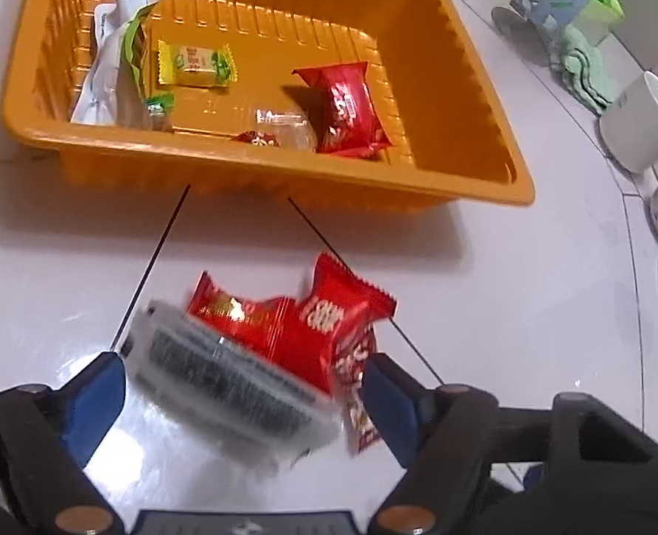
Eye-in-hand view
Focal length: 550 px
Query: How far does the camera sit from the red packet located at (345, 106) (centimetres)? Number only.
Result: 31.1
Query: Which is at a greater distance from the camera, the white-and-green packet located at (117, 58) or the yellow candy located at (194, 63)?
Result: yellow candy
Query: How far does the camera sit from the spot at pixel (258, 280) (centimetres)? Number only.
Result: 27.3
